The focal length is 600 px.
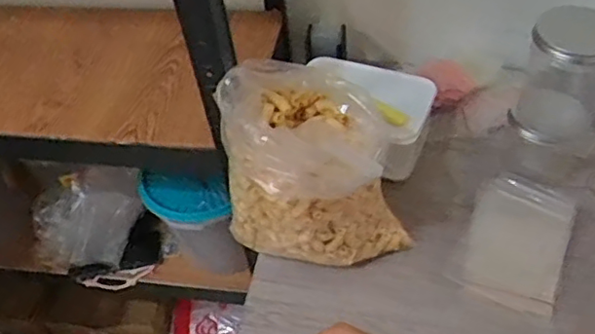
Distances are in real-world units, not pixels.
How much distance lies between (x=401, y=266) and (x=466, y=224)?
106mm

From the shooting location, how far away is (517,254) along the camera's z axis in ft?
2.439

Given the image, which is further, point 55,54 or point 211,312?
point 211,312

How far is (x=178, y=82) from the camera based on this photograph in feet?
3.007

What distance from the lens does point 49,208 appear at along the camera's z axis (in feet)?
3.667

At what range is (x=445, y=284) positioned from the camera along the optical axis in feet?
2.402

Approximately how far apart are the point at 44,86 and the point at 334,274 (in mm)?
536

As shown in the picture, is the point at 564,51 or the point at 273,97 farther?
the point at 273,97

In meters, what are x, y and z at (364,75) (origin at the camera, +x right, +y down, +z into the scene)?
(0.097, -0.132, 0.865)

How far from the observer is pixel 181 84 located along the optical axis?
91.5 cm

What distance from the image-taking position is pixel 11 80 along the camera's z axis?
957 millimetres

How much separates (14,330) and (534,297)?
1154 mm

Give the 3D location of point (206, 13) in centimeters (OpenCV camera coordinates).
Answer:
(-9.7, -16.5, 64.4)

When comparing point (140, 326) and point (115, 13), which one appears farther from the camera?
point (140, 326)

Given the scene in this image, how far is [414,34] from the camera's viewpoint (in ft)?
3.443

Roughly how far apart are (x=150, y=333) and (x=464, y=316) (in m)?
0.927

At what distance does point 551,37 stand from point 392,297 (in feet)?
1.160

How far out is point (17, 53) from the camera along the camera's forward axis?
3.262 feet

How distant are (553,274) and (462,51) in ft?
1.567

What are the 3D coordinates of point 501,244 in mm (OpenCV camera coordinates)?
(257, 98, 752)

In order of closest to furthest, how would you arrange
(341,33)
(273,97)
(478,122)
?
(273,97)
(478,122)
(341,33)

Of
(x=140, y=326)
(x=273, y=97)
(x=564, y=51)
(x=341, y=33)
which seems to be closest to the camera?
(x=564, y=51)

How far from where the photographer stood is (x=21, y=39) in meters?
1.009
